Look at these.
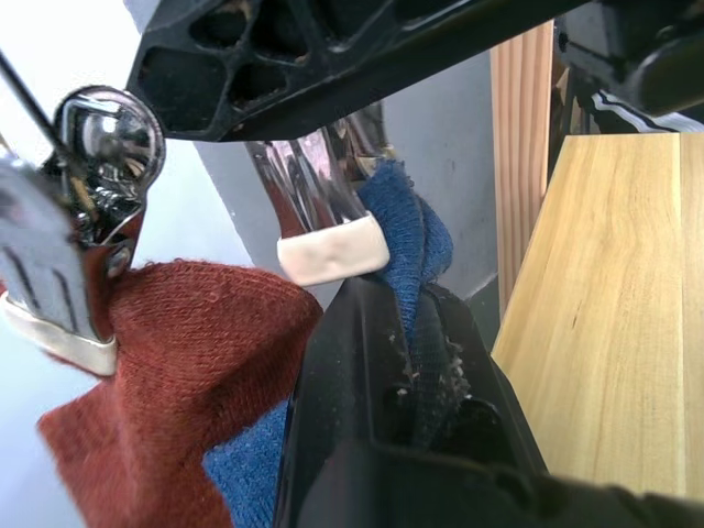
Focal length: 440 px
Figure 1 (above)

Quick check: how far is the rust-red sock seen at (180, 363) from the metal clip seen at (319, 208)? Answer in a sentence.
That's roughly 1.6 inches.
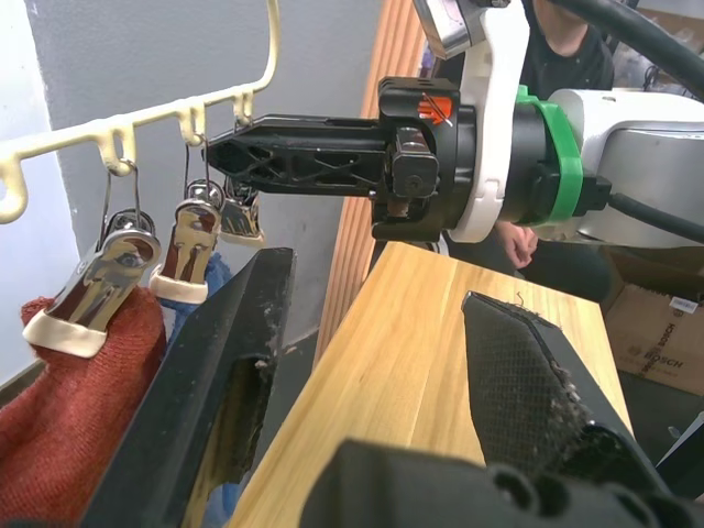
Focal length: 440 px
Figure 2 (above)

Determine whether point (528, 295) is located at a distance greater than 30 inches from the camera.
No
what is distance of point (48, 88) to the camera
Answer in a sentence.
The camera is 29.4 inches from point (48, 88).
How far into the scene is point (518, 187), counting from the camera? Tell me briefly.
Around 5.9 inches.
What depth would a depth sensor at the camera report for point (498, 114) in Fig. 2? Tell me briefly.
Somewhere near 5.5 inches.
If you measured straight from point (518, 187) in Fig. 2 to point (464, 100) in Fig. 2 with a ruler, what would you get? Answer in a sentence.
They're about 1.4 inches apart.
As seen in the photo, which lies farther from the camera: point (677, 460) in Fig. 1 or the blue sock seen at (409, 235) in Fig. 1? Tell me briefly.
Probably point (677, 460) in Fig. 1.
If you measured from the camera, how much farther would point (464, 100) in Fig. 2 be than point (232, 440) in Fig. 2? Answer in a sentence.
I'd say 3.3 inches.
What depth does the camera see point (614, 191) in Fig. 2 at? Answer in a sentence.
I'd estimate 6.1 inches.
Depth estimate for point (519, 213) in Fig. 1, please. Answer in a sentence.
I'd estimate 18.1 inches.
